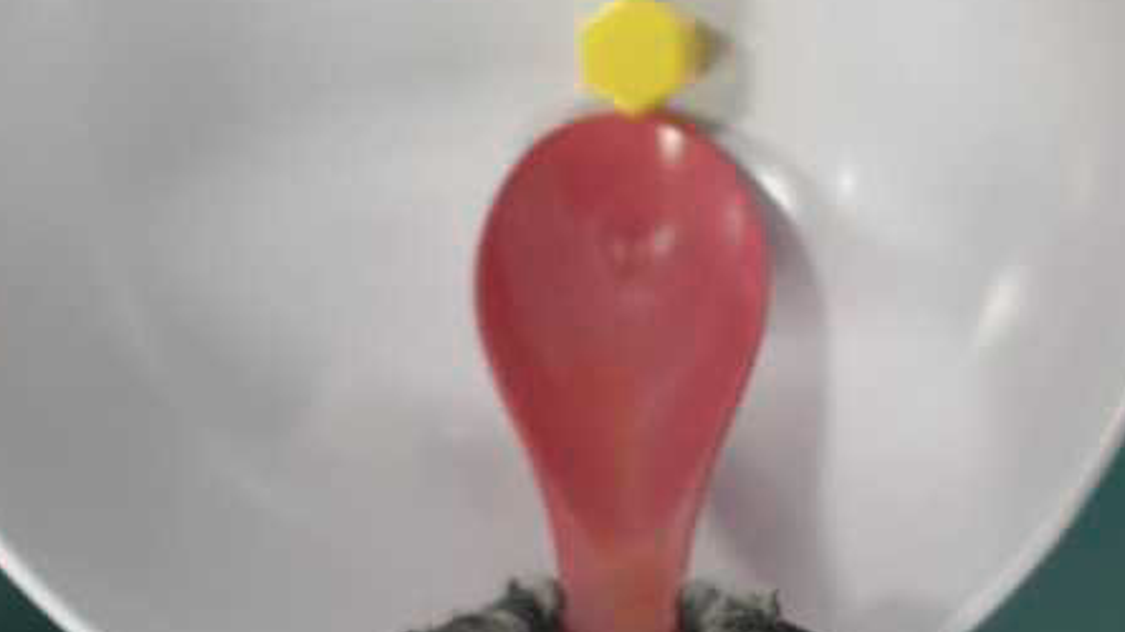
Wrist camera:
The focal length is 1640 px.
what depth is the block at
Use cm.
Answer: 21.7 cm.
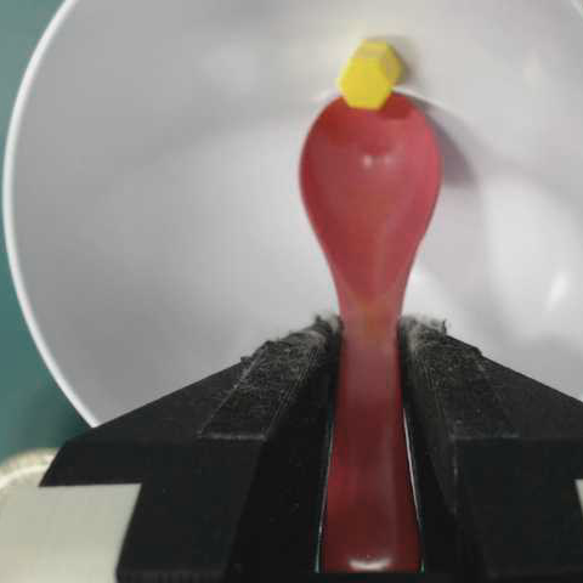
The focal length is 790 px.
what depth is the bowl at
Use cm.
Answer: 22.7 cm.
